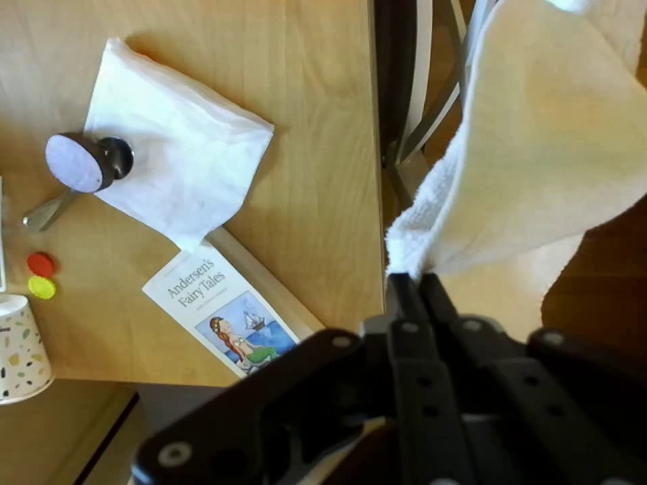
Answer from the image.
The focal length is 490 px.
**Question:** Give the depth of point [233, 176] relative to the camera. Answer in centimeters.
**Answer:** I'd say 48.4 centimeters.

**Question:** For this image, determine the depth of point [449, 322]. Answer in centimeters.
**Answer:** Somewhere near 13.2 centimeters.

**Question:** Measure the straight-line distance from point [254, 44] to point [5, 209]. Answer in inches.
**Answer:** Close to 14.1 inches.

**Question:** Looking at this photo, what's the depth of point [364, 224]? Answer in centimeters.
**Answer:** Around 49.6 centimeters.

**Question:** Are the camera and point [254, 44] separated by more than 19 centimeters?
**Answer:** Yes.

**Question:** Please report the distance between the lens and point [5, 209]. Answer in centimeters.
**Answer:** That's 56.7 centimeters.

